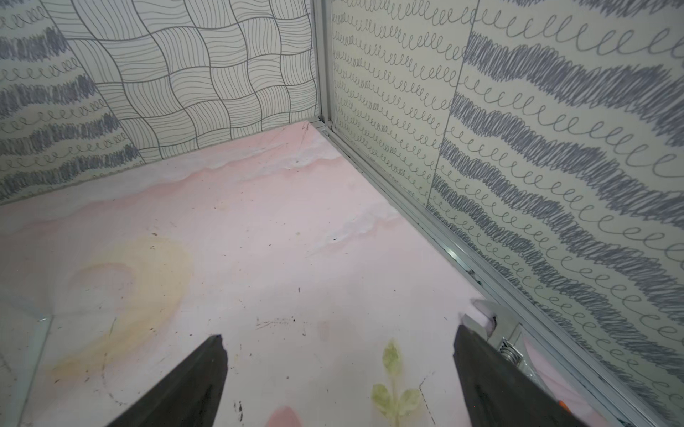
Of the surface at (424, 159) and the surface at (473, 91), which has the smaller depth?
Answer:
The surface at (473, 91).
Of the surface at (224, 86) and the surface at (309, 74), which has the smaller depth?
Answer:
The surface at (224, 86).
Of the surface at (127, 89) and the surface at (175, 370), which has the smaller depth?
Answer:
The surface at (175, 370).
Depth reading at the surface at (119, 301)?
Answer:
260 mm.
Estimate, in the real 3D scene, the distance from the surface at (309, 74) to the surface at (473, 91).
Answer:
381 mm.
